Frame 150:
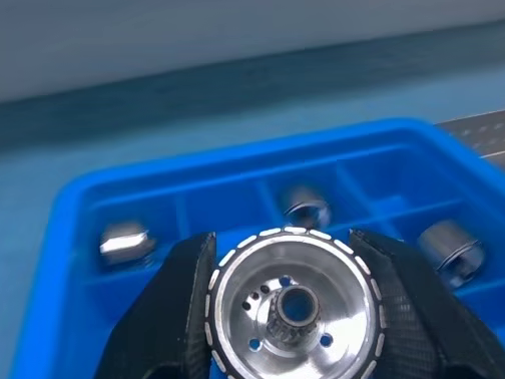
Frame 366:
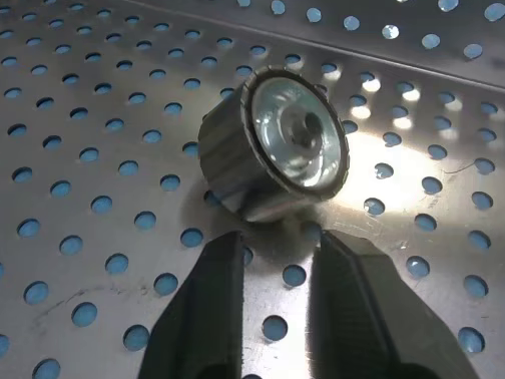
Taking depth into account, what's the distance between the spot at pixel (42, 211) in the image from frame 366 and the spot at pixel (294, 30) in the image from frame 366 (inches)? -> approx 4.9 inches
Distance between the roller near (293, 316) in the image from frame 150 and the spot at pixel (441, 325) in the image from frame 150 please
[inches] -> About 1.1 inches apart.
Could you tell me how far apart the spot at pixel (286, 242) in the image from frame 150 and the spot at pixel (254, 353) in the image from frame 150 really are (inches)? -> My estimate is 1.0 inches.
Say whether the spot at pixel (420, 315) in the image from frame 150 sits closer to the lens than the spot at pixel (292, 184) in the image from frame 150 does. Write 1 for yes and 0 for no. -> 1
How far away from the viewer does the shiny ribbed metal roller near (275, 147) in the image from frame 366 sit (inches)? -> Around 3.9 inches.
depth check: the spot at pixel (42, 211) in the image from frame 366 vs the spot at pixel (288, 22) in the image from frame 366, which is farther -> The spot at pixel (288, 22) in the image from frame 366 is further.
